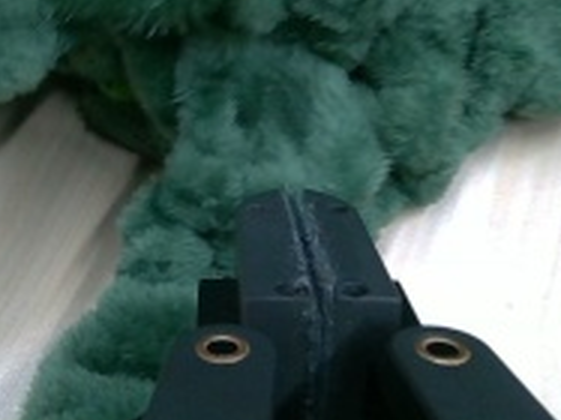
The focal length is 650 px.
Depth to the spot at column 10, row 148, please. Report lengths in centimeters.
16.6 cm.
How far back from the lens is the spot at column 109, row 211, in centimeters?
16.5 cm.
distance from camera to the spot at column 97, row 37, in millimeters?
139 mm.
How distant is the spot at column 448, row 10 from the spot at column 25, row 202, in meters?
0.118 m.
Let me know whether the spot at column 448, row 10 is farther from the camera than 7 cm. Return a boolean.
True
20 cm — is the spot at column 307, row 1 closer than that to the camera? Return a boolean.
True
